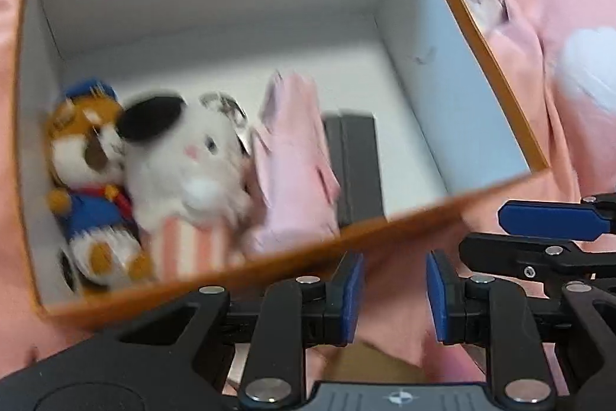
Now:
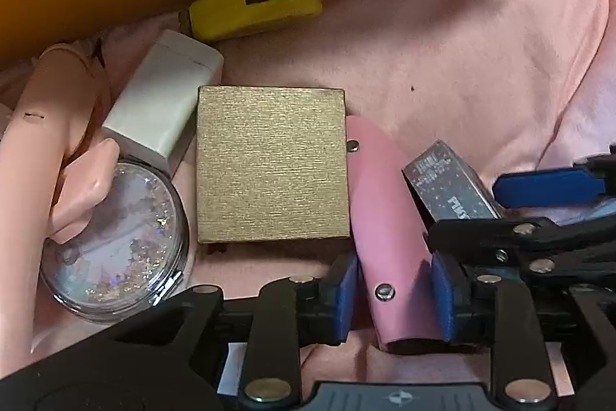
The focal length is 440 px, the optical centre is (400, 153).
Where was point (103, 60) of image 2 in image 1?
hidden
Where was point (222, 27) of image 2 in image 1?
hidden
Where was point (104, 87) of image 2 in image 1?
hidden
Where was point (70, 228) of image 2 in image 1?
out of view
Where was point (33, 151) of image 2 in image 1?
hidden
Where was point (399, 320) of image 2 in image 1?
out of view
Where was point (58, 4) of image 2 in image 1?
hidden
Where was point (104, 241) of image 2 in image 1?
out of view
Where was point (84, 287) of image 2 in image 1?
out of view
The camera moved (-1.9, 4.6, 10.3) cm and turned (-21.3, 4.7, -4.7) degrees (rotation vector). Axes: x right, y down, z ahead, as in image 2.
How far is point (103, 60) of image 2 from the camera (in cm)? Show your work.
Same point in image 1: hidden, so can't triangulate
Depth ≈ 16.9 cm
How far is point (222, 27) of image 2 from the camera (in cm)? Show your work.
Same point in image 1: hidden, so can't triangulate
Depth ≈ 17.1 cm
